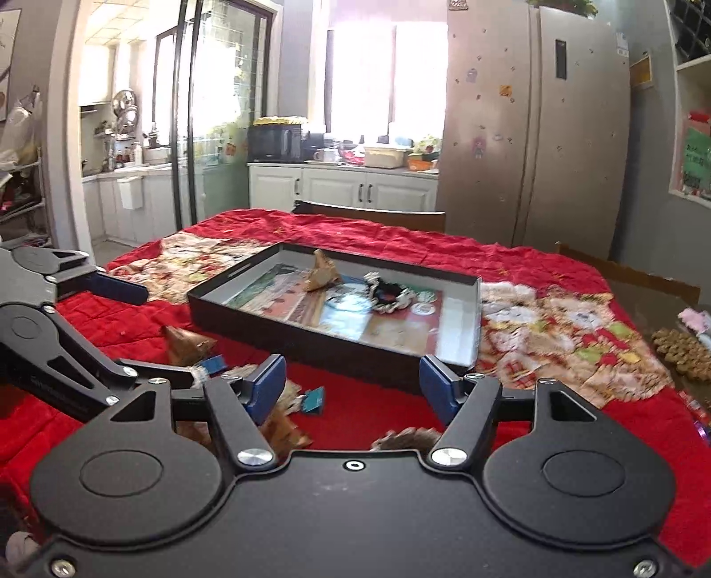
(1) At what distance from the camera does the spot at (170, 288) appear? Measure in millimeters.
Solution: 455 millimeters.
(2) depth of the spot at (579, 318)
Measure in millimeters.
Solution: 403 millimeters.
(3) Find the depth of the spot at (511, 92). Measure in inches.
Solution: 46.4 inches.
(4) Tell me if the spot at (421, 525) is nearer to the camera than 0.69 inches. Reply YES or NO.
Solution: NO.
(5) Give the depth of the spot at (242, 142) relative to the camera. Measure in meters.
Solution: 2.277 meters.
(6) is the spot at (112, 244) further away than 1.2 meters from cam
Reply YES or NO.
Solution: YES.
